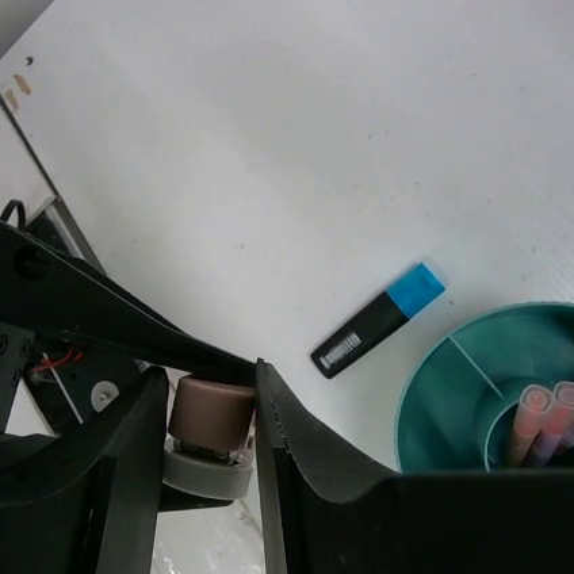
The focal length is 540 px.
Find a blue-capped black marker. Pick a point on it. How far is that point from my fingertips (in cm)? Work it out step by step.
Where the fingertips would meet: pixel (211, 376), depth ~ 14.9 cm
Blue-capped black marker: pixel (418, 289), depth ~ 36.7 cm
Ahead = object depth - fingertip depth = 36.7 - 14.9 = 21.8 cm
Right of the fingertips ~ 13.5 cm
Down from the fingertips ~ -3.2 cm
Distance = sqrt(ahead**2 + right**2 + down**2) = sqrt(21.8**2 + 13.5**2 + (-3.2)**2) = 25.8 cm
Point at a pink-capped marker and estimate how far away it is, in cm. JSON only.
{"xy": [571, 397], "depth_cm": 23.1}
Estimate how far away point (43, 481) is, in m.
0.07
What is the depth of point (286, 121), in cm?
42.4
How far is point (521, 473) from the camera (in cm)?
3.4
